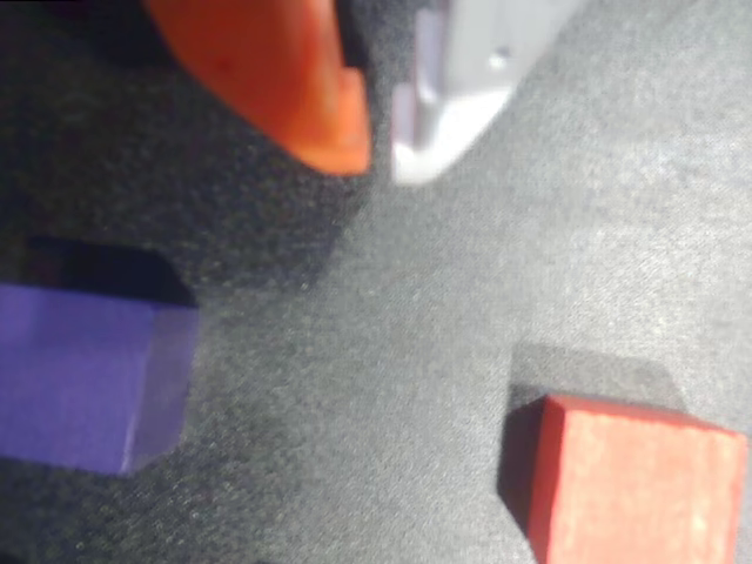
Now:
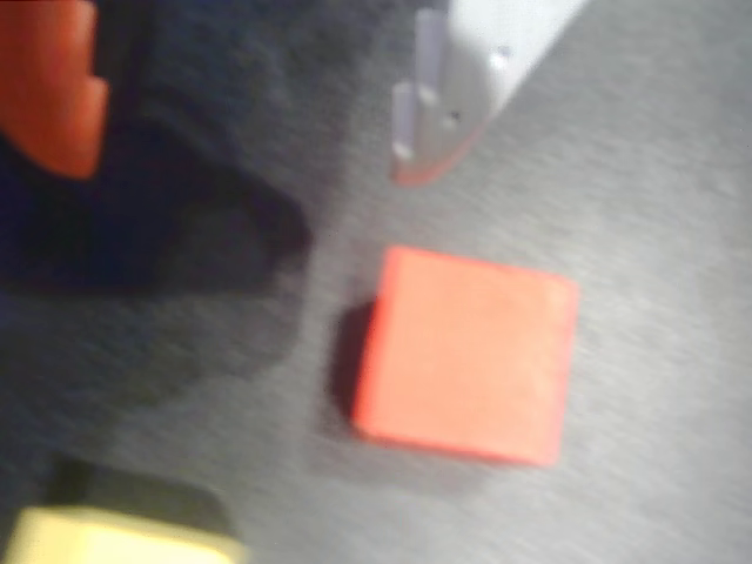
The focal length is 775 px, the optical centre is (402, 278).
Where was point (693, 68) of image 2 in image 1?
out of view
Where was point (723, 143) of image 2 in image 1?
out of view
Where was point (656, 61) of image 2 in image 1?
out of view
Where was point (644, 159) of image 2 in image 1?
out of view
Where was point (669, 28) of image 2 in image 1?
out of view
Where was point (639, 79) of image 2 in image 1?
out of view
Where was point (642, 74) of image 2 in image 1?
out of view
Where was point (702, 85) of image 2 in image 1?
out of view
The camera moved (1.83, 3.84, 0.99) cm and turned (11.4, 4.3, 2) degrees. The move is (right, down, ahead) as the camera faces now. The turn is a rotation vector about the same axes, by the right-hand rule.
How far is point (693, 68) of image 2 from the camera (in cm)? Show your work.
In image 1: out of view, so can't triangulate
Depth by eye ≈ 14.8 cm
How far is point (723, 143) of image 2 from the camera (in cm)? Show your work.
In image 1: out of view, so can't triangulate
Depth by eye ≈ 14.4 cm
